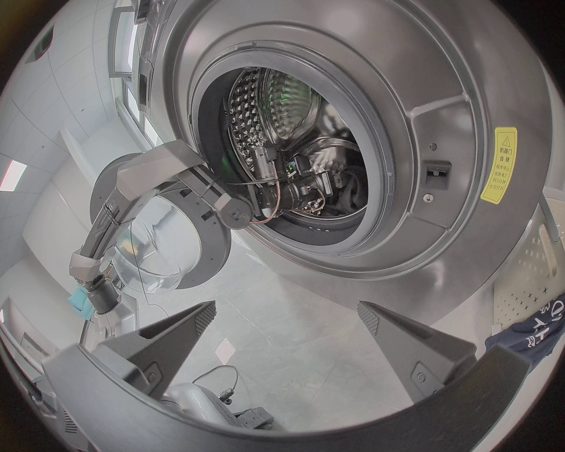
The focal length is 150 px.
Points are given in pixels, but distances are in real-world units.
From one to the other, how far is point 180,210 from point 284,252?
27.6 centimetres

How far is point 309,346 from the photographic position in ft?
1.321

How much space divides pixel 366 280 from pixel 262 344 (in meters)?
0.459

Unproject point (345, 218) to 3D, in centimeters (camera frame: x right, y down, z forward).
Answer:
(11.7, -1.4, 27.5)

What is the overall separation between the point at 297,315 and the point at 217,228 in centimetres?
40.1

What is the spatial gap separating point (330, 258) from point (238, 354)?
0.535 m

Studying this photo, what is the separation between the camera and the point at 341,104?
85 millimetres

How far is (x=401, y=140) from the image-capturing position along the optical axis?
82mm

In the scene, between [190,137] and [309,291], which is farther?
[309,291]

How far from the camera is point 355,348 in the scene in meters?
0.342

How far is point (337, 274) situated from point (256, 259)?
58.0cm

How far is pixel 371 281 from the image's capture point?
0.229 metres

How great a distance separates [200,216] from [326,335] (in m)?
0.503

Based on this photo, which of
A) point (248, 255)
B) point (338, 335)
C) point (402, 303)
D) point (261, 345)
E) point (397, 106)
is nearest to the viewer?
point (397, 106)

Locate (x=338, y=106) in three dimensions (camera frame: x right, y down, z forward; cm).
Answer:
(3.9, -8.5, 8.8)

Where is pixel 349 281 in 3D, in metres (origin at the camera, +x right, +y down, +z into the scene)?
(0.132, 0.110, 0.280)

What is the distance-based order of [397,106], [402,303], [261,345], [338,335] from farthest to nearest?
1. [261,345]
2. [338,335]
3. [402,303]
4. [397,106]

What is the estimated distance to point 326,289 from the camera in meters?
0.412

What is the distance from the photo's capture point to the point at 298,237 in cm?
31.5

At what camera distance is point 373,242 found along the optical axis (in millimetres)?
172

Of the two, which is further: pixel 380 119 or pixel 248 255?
pixel 248 255

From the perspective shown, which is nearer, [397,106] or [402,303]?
[397,106]

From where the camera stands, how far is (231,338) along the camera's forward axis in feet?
1.718
